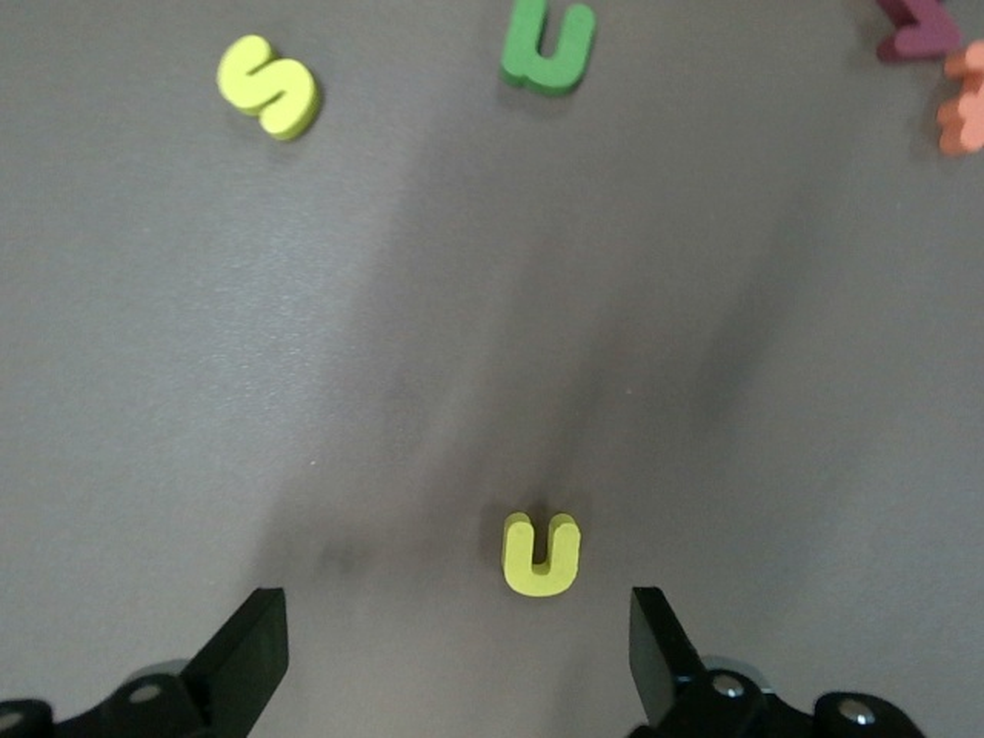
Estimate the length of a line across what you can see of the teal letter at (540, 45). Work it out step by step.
Real size ≈ 2.4 cm
Edge pixels: (505, 38), (590, 55)
Size in the image = √((590 - 505)² + (55 - 38)²) = 87 px
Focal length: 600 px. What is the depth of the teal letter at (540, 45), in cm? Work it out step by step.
Depth = focal length · real size / size in the image = 600 · 2.4 / 87 = 16.6 cm
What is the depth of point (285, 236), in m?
0.17
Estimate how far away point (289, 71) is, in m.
0.16
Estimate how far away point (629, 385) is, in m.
0.18
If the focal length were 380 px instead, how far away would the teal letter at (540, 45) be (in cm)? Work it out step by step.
Depth = focal length · real size / size in the image = 380 · 2.4 / 87 = 10.5 cm
